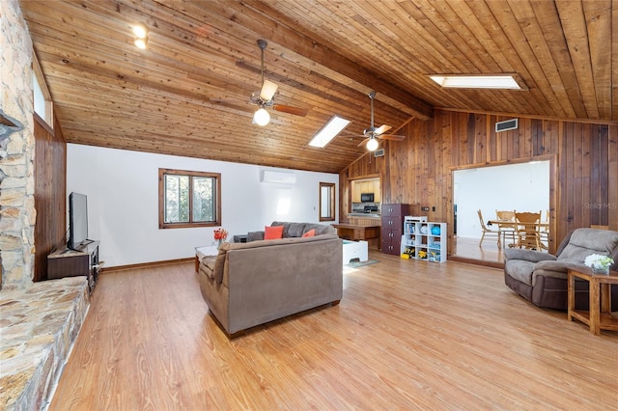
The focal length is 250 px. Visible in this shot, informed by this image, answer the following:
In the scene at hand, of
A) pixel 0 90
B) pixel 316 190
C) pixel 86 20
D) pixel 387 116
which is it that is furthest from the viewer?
pixel 316 190

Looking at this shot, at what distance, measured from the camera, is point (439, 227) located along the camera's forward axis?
579 cm

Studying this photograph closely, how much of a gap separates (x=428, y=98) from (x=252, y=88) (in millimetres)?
3747

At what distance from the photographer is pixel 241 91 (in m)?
4.33

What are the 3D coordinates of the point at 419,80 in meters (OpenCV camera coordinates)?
(1.87, -2.12, 4.22)

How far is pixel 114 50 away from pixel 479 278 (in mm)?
6568

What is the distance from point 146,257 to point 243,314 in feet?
13.1

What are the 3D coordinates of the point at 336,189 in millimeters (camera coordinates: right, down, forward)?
(966, -559, 8750)

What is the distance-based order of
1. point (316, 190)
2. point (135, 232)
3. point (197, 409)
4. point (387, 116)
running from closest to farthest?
point (197, 409), point (135, 232), point (387, 116), point (316, 190)

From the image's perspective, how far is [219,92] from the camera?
167 inches

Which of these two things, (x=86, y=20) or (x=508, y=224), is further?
(x=508, y=224)

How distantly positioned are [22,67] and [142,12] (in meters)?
1.36

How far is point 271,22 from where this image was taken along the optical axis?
10.3 feet

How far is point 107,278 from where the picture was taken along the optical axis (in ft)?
14.7

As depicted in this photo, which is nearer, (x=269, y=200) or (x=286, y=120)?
(x=286, y=120)

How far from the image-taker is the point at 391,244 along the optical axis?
6.57 metres

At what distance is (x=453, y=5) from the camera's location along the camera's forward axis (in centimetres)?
222

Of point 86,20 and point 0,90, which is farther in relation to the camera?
point 86,20

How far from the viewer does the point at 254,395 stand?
173cm

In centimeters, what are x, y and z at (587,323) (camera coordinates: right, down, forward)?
(289, 123, 259)

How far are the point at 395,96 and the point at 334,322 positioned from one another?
4.36m

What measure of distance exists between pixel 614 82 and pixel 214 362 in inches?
195

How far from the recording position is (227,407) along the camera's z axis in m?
1.62
